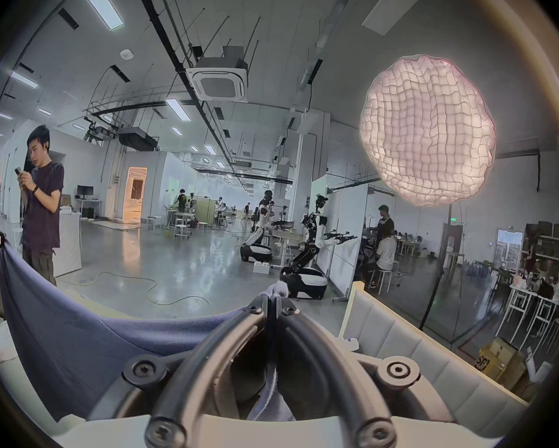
In this image, the depth of pixel (165, 161) is roughly 558 cm.
Seen from the camera, pixel (243, 153) lies at a depth of 722 cm.
The depth of pixel (127, 160) is 517 cm.
Between pixel (329, 83) and pixel (283, 172), the one closer to the camera is pixel (329, 83).
From where the picture was taken, pixel (148, 316) is about 130 cm away.
